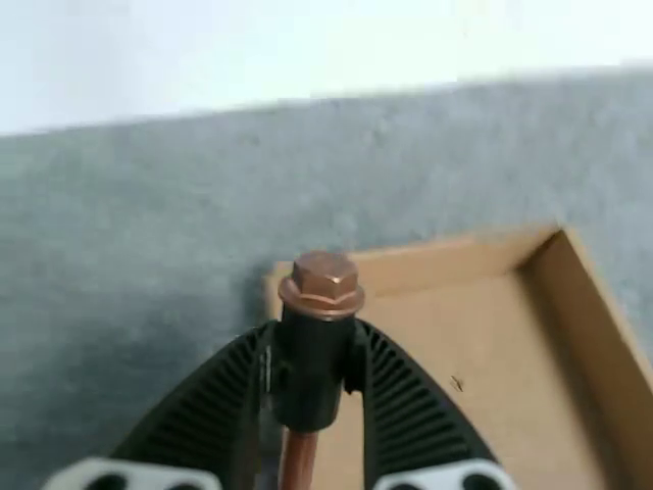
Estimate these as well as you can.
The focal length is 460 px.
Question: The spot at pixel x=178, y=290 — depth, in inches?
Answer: 10.5

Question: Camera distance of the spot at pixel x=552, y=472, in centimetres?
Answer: 21.5

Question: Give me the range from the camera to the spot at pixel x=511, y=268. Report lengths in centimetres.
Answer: 26.9

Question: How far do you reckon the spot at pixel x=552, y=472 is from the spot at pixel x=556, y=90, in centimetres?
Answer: 28.5

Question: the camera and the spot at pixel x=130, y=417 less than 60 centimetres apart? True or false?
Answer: True.

